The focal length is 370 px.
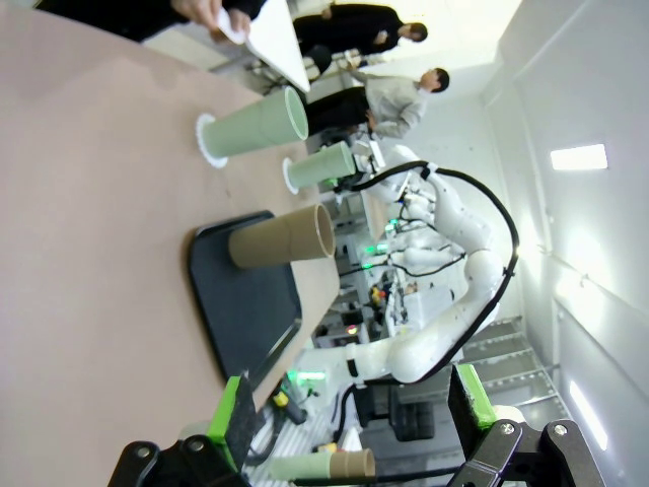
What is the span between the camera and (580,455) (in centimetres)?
6.4

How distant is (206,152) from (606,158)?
2985mm

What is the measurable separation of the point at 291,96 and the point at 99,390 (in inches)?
19.86

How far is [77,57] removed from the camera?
322 mm

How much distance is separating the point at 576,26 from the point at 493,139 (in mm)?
2541

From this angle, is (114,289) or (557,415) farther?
(557,415)

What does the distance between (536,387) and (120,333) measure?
4600 mm

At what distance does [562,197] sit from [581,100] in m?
1.077

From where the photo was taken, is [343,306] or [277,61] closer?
[277,61]

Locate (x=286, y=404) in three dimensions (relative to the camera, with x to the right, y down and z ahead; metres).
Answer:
(-0.099, 0.400, 0.902)

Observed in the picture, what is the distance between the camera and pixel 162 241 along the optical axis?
1.456ft

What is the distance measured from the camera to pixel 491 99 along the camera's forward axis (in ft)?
14.212

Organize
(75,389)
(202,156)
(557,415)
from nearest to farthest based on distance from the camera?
(75,389)
(202,156)
(557,415)

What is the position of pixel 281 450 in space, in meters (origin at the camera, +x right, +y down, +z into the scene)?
(-0.115, 0.534, 0.884)

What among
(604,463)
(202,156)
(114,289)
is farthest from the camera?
(604,463)

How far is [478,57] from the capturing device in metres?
3.690

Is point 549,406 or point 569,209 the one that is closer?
point 569,209

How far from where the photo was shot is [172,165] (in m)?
0.489

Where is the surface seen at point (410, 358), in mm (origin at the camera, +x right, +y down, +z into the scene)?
(233, 296, 964)

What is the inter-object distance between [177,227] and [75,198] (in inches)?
6.86

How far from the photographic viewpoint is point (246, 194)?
697 mm

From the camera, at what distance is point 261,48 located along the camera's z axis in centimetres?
94.4

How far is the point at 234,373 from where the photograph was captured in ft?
1.740
